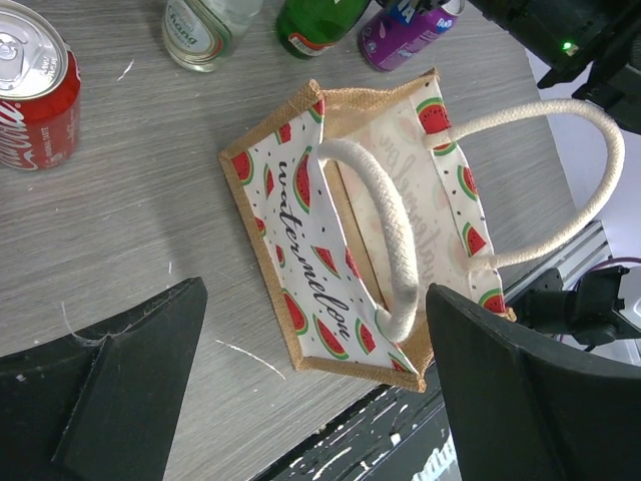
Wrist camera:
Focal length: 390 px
Distance from the fingertips to the bag at (331,210): 10.9cm.
The red Coke can at (38,67) lies ahead of the gripper tips, along the gripper axis, by 11.6cm.
The forward offset of the cream loop handle at (546,107) from the gripper's fingertips along the gripper's pointing direction is 16.8cm.
Moving straight along its axis, the tool tip reaches the level of the purple can at (399,32) after 36.9cm.
